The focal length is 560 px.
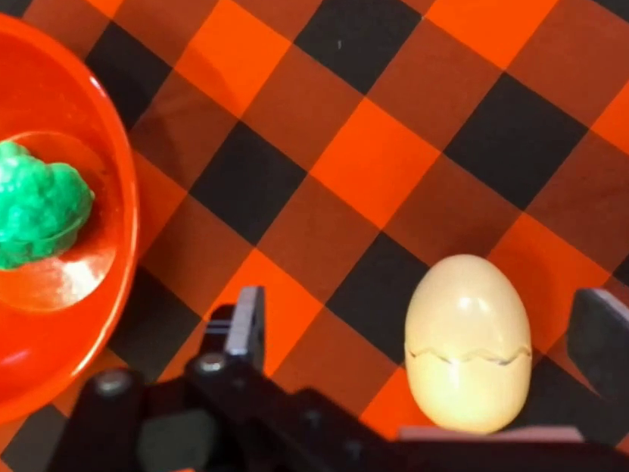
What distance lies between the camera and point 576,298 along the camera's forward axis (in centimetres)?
16.0

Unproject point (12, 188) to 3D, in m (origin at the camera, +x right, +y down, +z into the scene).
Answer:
(-0.120, -0.019, 0.221)

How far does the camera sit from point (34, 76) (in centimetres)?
24.5

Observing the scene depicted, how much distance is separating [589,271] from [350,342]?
0.335 feet

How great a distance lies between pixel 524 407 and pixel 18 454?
24.4cm

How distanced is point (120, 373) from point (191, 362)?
1.5cm

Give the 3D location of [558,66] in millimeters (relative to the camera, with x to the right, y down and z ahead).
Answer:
(99, -69, 227)

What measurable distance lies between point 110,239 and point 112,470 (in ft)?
0.632

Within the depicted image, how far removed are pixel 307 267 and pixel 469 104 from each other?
0.098 metres

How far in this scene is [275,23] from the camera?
251 mm

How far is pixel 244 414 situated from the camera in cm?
9.8

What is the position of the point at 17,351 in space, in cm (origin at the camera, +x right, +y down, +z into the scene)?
(-13.8, 5.4, 25.7)

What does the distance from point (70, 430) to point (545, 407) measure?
194mm

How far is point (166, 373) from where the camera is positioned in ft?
0.857

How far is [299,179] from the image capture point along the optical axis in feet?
0.816

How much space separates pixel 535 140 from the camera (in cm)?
22.9

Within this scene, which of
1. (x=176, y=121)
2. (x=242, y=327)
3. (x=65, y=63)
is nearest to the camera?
(x=242, y=327)

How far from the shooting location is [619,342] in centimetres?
13.7

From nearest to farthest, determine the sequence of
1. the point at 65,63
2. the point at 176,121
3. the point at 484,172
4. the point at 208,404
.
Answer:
the point at 208,404 < the point at 65,63 < the point at 484,172 < the point at 176,121

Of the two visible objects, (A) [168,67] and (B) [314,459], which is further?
(A) [168,67]

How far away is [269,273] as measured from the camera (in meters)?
0.251

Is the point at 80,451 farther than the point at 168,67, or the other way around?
the point at 168,67

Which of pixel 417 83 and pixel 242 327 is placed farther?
pixel 417 83
